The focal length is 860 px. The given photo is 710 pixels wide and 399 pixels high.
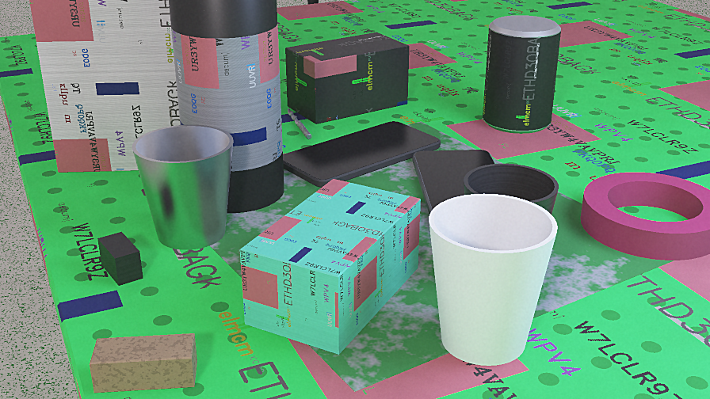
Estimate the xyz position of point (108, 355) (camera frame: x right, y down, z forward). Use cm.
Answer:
(-15.1, 9.5, 53.0)

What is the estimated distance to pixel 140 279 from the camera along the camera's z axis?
65.3cm

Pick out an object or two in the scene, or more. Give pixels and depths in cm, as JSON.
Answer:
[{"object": "block", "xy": [120, 258], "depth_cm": 63.7}, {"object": "cup", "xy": [186, 184], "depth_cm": 65.8}, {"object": "box", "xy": [330, 264], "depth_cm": 55.4}, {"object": "can", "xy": [521, 73], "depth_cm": 88.4}]

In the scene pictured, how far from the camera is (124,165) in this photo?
826 mm

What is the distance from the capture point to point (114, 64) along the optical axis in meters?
0.782

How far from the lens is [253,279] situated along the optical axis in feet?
1.893

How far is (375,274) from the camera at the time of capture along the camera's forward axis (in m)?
0.593

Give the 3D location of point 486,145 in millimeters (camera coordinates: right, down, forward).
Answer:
(135, -56, 888)

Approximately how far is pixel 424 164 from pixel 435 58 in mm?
368

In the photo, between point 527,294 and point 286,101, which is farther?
point 286,101

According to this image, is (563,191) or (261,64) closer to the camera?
(261,64)

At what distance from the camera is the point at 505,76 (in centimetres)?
89.1

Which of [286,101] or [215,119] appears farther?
[286,101]

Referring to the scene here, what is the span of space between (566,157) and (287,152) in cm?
27.9

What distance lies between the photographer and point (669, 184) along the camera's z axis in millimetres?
746

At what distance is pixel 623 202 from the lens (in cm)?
75.9

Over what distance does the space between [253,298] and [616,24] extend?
0.930 metres

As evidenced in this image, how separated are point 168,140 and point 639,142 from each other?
1.592ft
